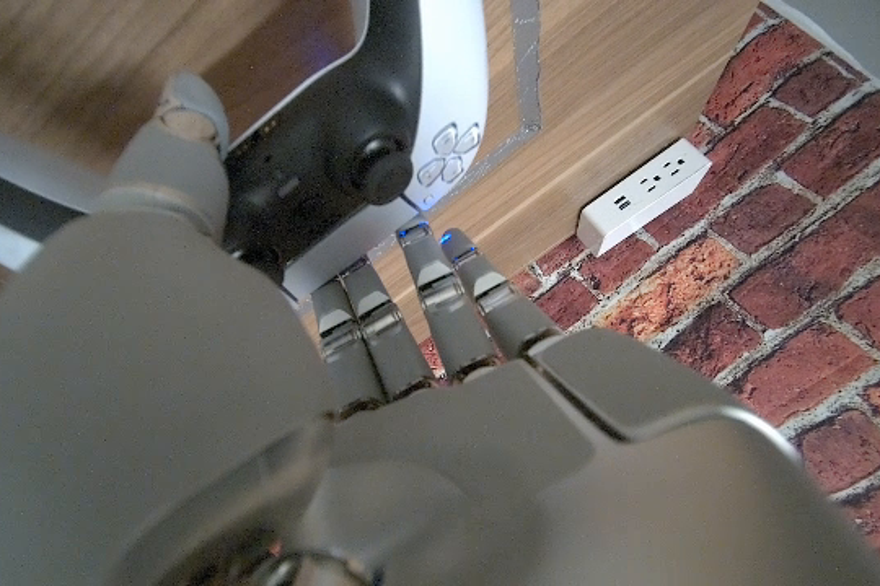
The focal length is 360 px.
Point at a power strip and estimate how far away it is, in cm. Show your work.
Location: (664, 179)
Endpoints: (627, 176), (656, 215)
Apparent size = sqrt((656 - 627)^2 + (215 - 176)^2) = 49 px
Actual size ≈ 6.1 cm
Depth = focal length * actual size / apparent size = 360 * 6.1 / 49 = 44.8 cm
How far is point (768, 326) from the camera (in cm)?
42.6
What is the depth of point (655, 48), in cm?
29.6
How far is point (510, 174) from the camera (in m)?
0.338
